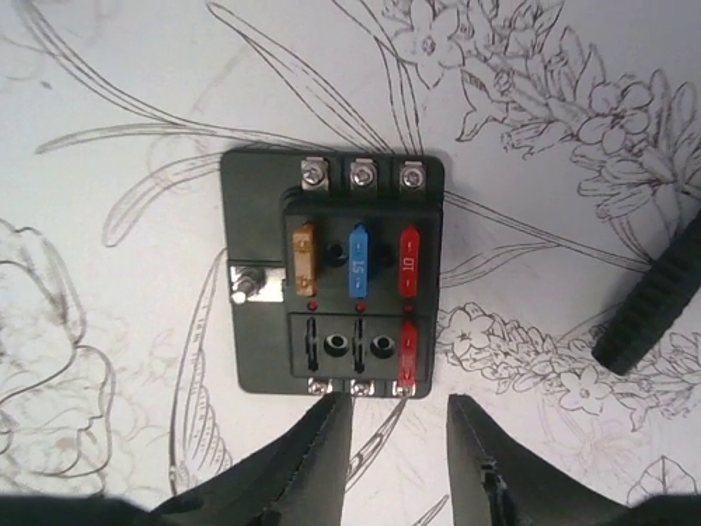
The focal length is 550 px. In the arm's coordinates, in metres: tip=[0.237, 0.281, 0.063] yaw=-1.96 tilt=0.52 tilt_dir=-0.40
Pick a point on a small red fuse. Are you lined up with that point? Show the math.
Small red fuse: at (410, 333)
Going straight down, the gripper lands at: (389, 360)
Offset right in the image ≈ 0.006 m
Offset up in the image ≈ 0.011 m
Image right, in the arm's axes = (cos(yaw), sin(yaw)) = (cos(-1.96), sin(-1.96)) = (-0.379, -0.925)
Image up, in the arm's axes = (-sin(yaw), cos(yaw)) = (0.925, -0.379)
Move = offset right * image right + offset up * image up = 0.006 * (-0.379, -0.925) + 0.011 * (0.925, -0.379) = (0.008, -0.010) m
Goal = tip + move = (0.237, 0.281) + (0.008, -0.010) = (0.245, 0.271) m
Length of the move = sqrt(0.008^2 + (-0.010)^2) = 0.013 m
Lined up (within 0.02 m)? 0.013 < 0.02, so yes
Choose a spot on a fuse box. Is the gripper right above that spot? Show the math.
Fuse box: at (335, 232)
Going straight down, the gripper lands at: (389, 360)
Offset right in the image ≈ -0.015 m
Offset up in the image ≈ 0.041 m
Image right, in the arm's axes = (cos(yaw), sin(yaw)) = (cos(-1.96), sin(-1.96)) = (-0.379, -0.925)
Image up, in the arm's axes = (-sin(yaw), cos(yaw)) = (0.925, -0.379)
Move = offset right * image right + offset up * image up = -0.015 * (-0.379, -0.925) + 0.041 * (0.925, -0.379) = (0.044, -0.002) m
Goal = tip + move = (0.237, 0.281) + (0.044, -0.002) = (0.281, 0.279) m
Length of the move = sqrt(0.044^2 + (-0.002)^2) = 0.044 m
Lined up (within 0.02 m)? 0.044 >= 0.02, so no
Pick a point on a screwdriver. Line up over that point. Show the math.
Screwdriver: at (669, 286)
Going straight down, the gripper lands at: (389, 360)
Offset right in the image ≈ 0.089 m
Offset up in the image ≈ 0.023 m
Image right, in the arm's axes = (cos(yaw), sin(yaw)) = (cos(-1.96), sin(-1.96)) = (-0.379, -0.925)
Image up, in the arm's axes = (-sin(yaw), cos(yaw)) = (0.925, -0.379)
Move = offset right * image right + offset up * image up = 0.089 * (-0.379, -0.925) + 0.023 * (0.925, -0.379) = (-0.012, -0.091) m
Goal = tip + move = (0.237, 0.281) + (-0.012, -0.091) = (0.225, 0.190) m
Length of the move = sqrt((-0.012)^2 + (-0.091)^2) = 0.092 m
Already lined up (within 0.02 m)? 0.092 >= 0.02, so no
